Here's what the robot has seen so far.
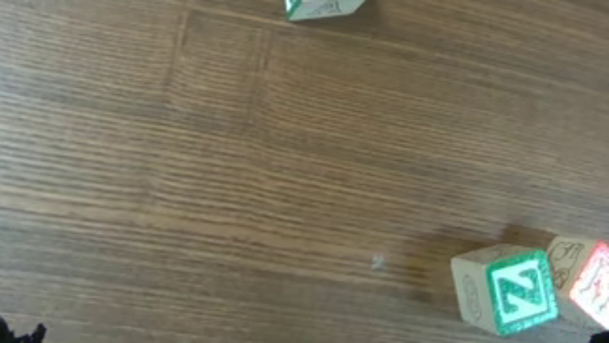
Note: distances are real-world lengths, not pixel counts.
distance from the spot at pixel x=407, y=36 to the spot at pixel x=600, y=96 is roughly 0.107 metres
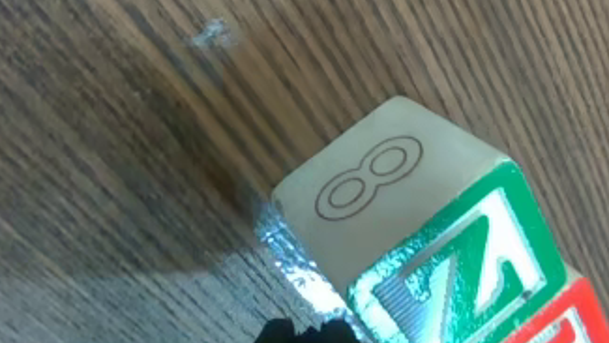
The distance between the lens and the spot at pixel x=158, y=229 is 0.101 metres.
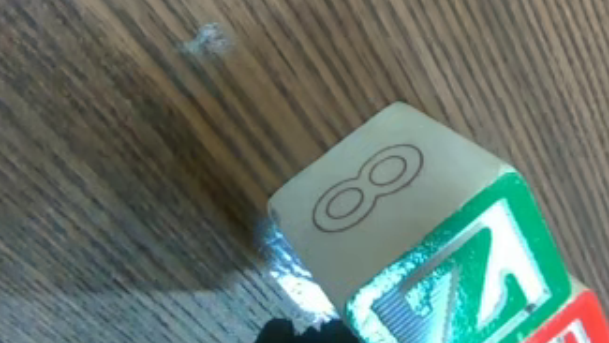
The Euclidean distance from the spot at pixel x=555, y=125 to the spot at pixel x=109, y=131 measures 0.086 metres.
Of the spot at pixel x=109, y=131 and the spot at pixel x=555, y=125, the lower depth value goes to the spot at pixel x=109, y=131.
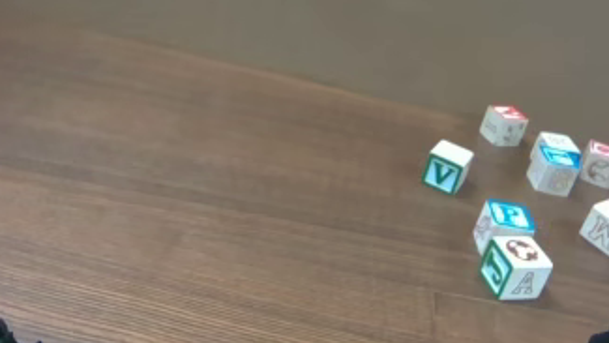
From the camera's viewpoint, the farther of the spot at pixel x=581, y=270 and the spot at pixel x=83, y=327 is the spot at pixel x=581, y=270.
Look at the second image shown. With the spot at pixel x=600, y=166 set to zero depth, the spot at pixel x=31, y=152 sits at -0.047 metres.
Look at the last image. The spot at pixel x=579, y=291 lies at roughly 0.418 metres from the camera.
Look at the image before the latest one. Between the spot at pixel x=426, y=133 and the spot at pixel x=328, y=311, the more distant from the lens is the spot at pixel x=328, y=311.
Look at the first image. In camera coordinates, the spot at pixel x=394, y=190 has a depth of 0.275 metres.
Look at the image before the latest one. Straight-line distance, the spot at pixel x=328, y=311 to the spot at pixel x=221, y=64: 0.054 metres.
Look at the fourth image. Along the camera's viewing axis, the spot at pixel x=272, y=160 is 0.487 metres out.
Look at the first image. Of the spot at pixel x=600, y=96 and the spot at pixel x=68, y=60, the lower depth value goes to the spot at pixel x=68, y=60.
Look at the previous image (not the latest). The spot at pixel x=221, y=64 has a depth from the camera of 0.091 metres.
